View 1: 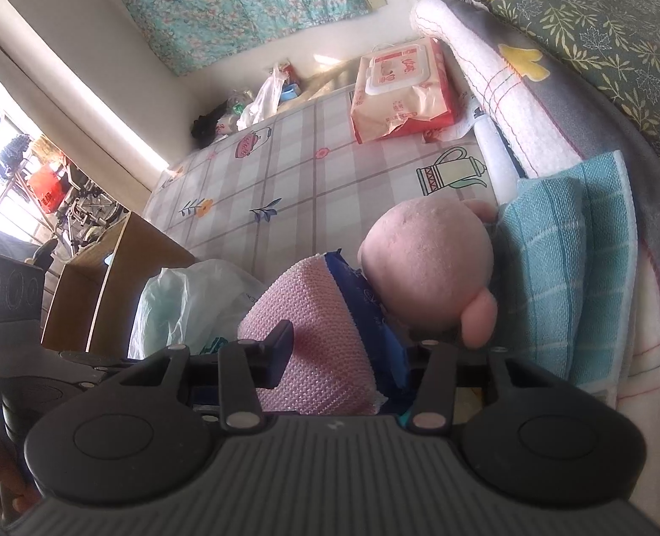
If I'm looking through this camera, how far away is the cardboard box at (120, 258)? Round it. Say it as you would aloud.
Thirty-one centimetres.
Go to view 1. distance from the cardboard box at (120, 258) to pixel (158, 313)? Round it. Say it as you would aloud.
Fourteen centimetres.
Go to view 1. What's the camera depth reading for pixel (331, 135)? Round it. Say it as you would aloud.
Thirty-nine centimetres.
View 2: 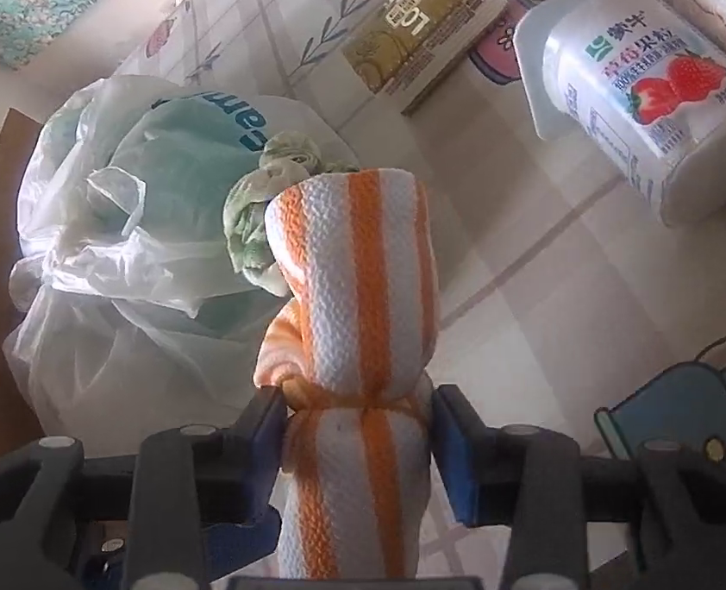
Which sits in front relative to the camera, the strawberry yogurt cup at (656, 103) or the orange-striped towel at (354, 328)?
The orange-striped towel.
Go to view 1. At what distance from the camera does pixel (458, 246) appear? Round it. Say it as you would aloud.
Seventeen centimetres.
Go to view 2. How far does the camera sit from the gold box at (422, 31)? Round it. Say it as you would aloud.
Twenty-eight centimetres.
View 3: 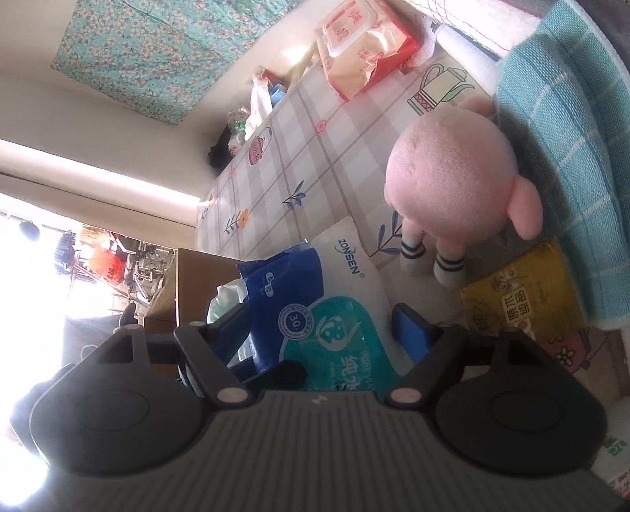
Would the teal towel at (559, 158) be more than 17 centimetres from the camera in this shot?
No.
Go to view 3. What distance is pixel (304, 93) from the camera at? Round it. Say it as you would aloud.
Forty-two centimetres.
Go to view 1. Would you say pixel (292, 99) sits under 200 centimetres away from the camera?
Yes.
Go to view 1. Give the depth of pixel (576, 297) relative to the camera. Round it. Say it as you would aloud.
Twelve centimetres.
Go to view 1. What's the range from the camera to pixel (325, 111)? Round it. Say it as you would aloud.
Forty-two centimetres.
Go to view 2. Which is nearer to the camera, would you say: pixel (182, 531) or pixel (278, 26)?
Pixel (182, 531).
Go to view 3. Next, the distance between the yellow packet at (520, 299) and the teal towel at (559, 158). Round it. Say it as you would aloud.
Eight centimetres.
